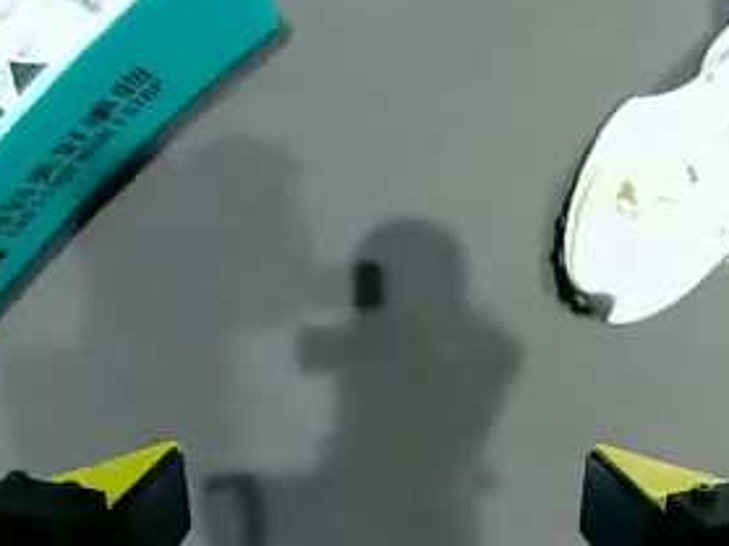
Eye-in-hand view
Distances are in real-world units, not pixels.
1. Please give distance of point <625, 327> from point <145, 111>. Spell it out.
Thirteen inches
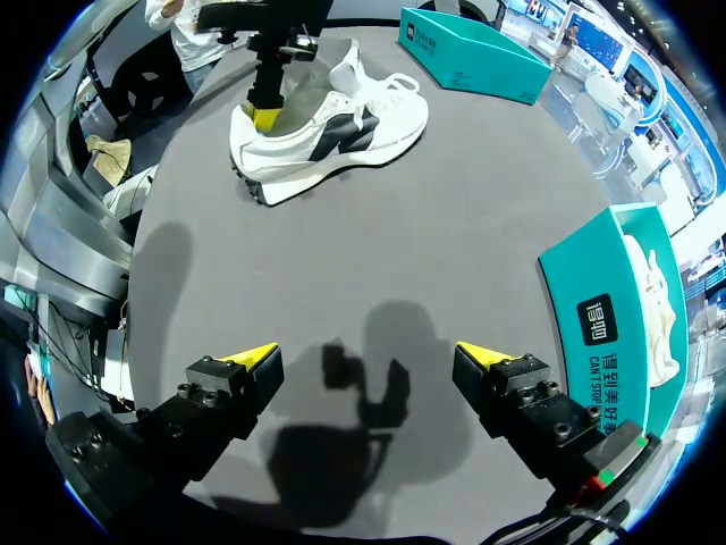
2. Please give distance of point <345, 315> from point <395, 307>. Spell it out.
Two inches
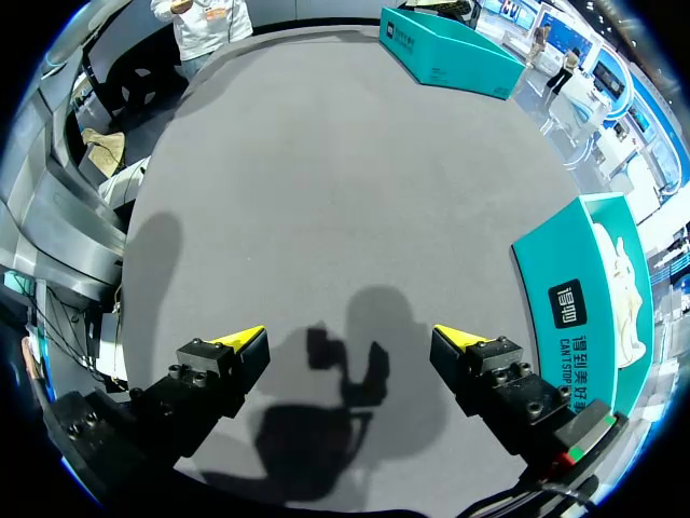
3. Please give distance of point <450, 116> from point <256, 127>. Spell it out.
Fifteen inches
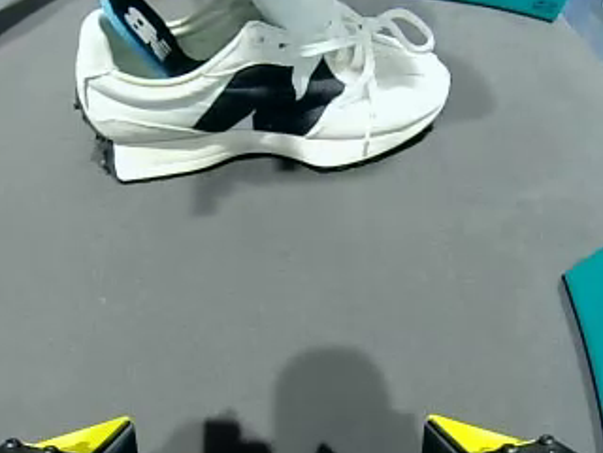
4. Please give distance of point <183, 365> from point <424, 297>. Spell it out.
Seven inches
